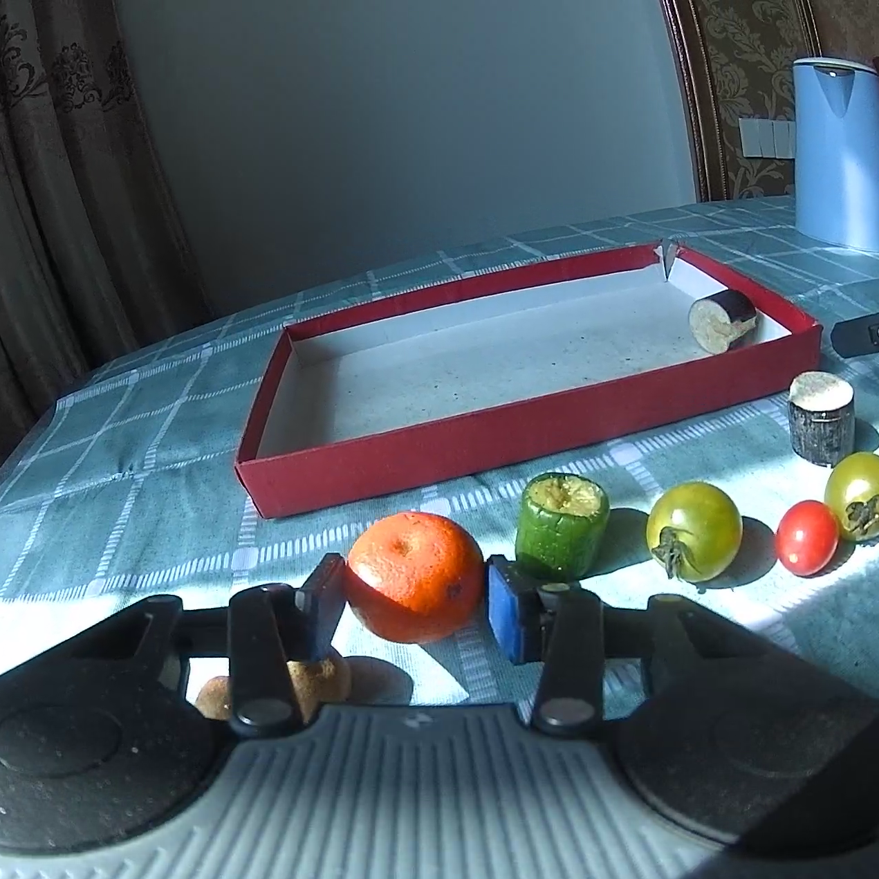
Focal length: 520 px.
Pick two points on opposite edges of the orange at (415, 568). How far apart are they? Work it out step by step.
Real size: about 4.0 cm
Endpoints: (404, 643), (424, 512)
Size in pixels = sqrt((424 - 404)^2 + (643 - 512)^2) = 133 px
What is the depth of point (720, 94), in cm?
75.4
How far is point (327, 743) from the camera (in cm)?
5.5
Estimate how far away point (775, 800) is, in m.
0.035
